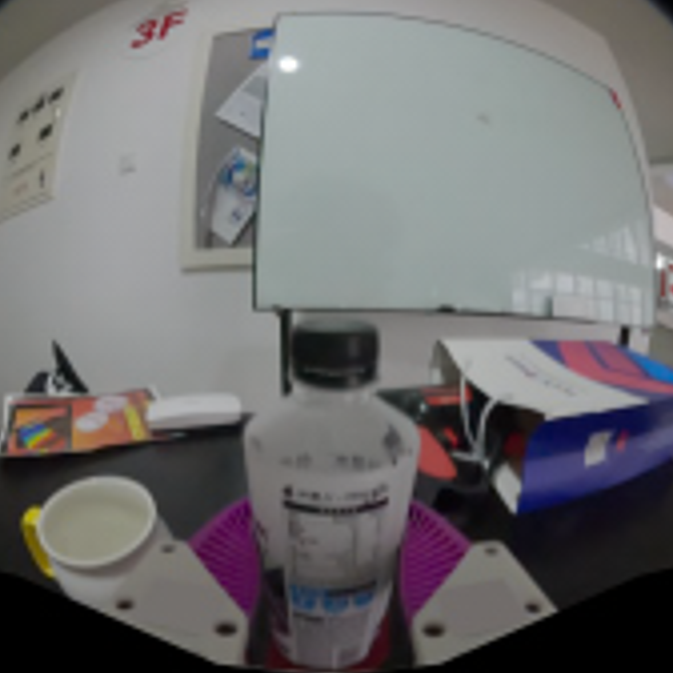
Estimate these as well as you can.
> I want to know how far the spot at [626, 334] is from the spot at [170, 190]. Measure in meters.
1.697 meters
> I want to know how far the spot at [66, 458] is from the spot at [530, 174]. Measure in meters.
1.075 meters
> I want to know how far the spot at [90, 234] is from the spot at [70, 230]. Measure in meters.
0.134 meters
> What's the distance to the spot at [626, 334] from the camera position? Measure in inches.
34.9 inches
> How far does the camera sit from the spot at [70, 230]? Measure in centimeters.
110.8 centimeters
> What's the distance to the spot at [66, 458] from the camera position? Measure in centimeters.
31.0 centimeters
